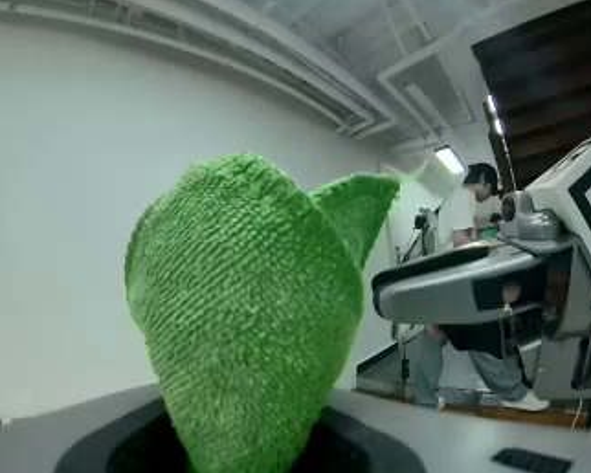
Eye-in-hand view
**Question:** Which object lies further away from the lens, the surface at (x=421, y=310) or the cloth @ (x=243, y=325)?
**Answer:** Farther: the surface at (x=421, y=310)

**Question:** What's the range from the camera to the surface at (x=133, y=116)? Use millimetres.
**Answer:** The camera is 1204 mm from the surface at (x=133, y=116).

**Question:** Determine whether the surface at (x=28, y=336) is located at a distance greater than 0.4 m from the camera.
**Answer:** Yes

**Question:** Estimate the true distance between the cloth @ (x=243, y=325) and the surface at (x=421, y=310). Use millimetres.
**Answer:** I get 131 mm.

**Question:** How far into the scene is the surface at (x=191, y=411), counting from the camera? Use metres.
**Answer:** I'd estimate 0.055 m.

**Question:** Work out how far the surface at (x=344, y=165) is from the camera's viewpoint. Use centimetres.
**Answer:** Somewhere near 260.2 cm.

